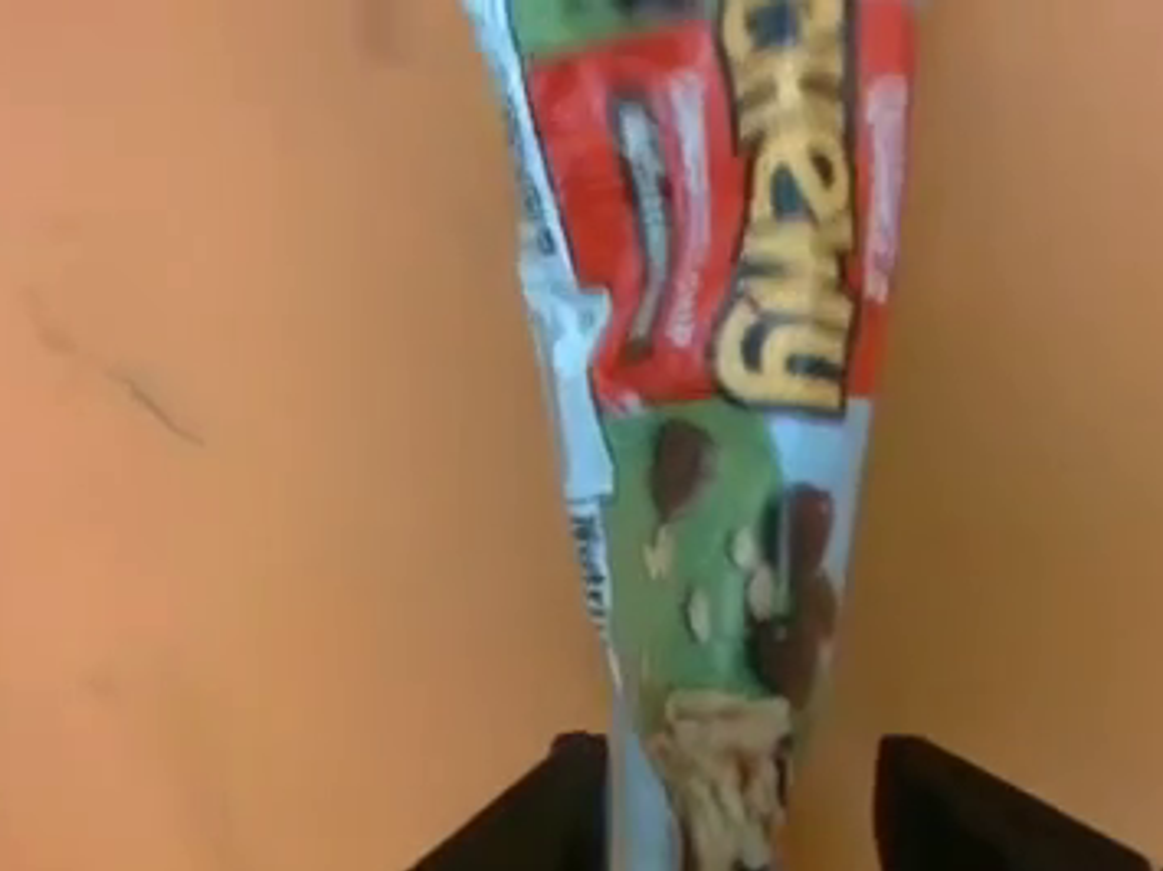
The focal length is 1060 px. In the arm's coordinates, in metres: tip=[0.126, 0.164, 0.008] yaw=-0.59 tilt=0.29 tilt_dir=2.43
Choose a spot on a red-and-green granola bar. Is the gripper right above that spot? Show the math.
Red-and-green granola bar: at (719, 296)
Where the gripper would land: (745, 775)
Gap right in the picture ≈ 0.000 m
Gap up in the picture ≈ 0.048 m
Picture right, in the arm's axes = (cos(yaw), sin(yaw)) = (cos(-0.59), sin(-0.59)) = (0.831, -0.556)
Picture up, in the arm's axes = (-sin(yaw), cos(yaw)) = (0.556, 0.831)
Move = gap right * picture right + gap up * picture up = 0.000 * (0.831, -0.556) + 0.048 * (0.556, 0.831) = (0.027, 0.040) m
Goal = tip + move = (0.126, 0.164) + (0.027, 0.040) = (0.153, 0.204) m
Distance to move = sqrt(0.027^2 + 0.040^2) = 0.048 m
Lined up (within 0.02 m)? 0.048 >= 0.02, so no
